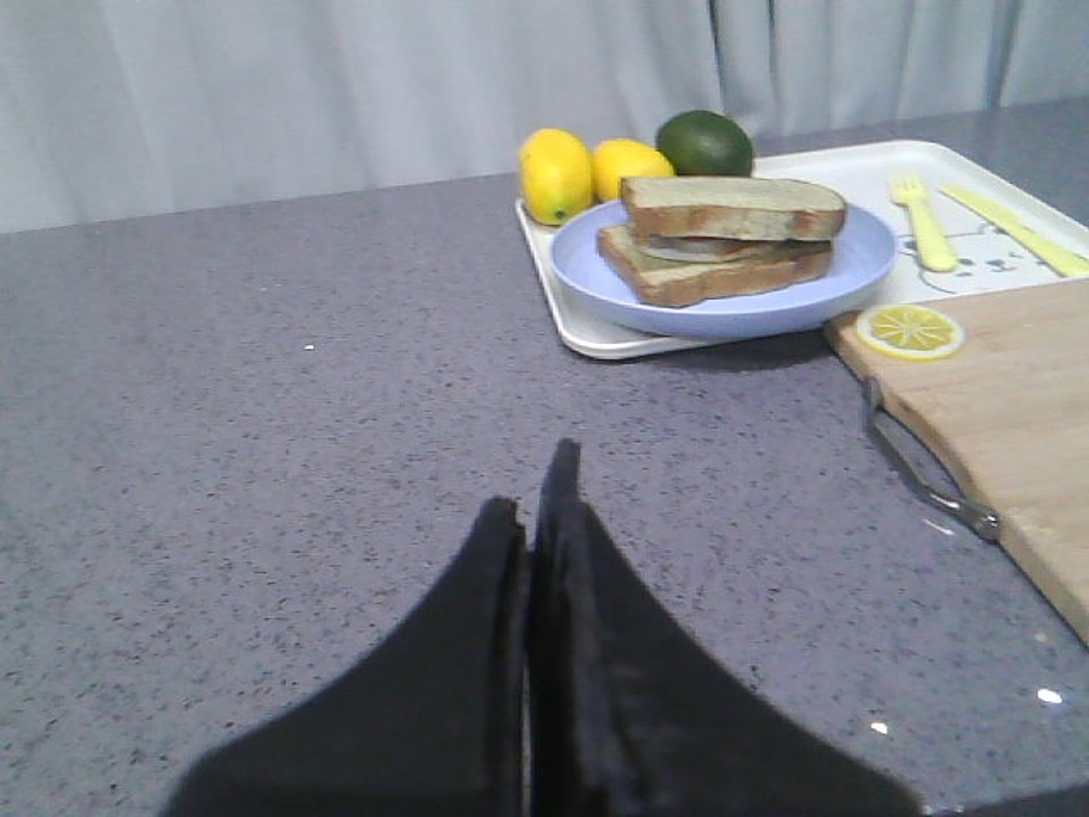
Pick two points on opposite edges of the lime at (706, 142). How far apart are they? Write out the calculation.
Physical span ≈ 7.6 cm
Opposite edges: (655, 142), (751, 142)
Apparent span = 751 - 655 = 96 px
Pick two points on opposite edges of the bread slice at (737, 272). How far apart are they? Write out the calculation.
Physical span ≈ 13.4 cm
Opposite edges: (607, 262), (809, 279)
Apparent span = √((809 - 607)² + (279 - 262)²) = 203 px
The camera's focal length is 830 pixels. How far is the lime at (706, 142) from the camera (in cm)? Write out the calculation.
Depth = focal length × physical span / apparent span = 830 × 7.6 / 96 = 65.7 cm
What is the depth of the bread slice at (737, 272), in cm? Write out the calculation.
Depth = focal length × physical span / apparent span = 830 × 13.4 / 203 = 54.8 cm
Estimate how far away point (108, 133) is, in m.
0.721
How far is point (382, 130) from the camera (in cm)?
76.3
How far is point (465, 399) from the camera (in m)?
0.493
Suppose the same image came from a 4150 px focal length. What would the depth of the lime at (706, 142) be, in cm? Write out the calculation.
Depth = focal length × physical span / apparent span = 4150 × 7.6 / 96 = 328.5 cm
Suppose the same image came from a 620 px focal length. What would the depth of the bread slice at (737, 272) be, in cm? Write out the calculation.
Depth = focal length × physical span / apparent span = 620 × 13.4 / 203 = 40.9 cm
